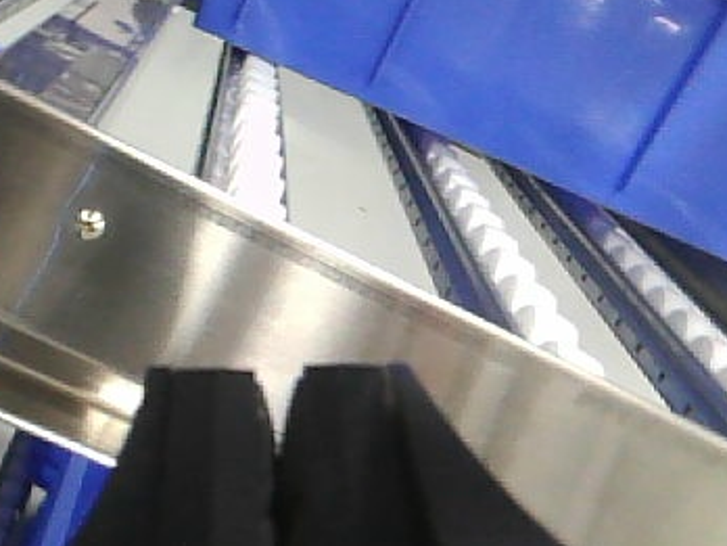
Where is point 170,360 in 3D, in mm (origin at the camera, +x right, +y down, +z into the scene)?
(-53, 24, 289)

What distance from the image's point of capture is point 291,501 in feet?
0.31

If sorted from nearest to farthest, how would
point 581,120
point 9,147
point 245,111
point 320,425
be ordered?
point 320,425 → point 9,147 → point 245,111 → point 581,120

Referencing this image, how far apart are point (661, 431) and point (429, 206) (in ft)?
0.99

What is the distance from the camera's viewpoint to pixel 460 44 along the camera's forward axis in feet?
2.19

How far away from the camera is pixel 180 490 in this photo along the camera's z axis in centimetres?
9.1

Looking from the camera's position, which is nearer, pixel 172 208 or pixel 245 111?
pixel 172 208

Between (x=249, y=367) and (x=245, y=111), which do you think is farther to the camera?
(x=245, y=111)

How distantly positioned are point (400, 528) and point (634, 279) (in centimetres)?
61.0

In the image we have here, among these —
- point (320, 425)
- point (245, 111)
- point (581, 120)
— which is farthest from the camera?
point (581, 120)

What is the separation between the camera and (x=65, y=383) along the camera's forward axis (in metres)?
0.29

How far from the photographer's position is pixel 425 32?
0.66 meters

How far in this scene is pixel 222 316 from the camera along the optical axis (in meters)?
0.30

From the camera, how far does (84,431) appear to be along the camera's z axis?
29.4cm

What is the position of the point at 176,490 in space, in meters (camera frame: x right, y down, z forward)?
(-0.016, 0.019, 0.091)

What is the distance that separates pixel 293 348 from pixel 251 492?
0.21 m

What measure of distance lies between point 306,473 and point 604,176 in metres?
0.65

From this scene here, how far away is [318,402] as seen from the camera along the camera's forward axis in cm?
10.7

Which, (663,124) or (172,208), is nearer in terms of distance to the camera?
(172,208)

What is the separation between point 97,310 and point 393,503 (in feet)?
0.68

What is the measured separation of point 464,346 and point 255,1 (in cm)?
39.7

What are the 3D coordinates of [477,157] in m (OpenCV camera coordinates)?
(0.080, -0.080, 0.730)

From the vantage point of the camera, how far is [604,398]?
0.32 metres
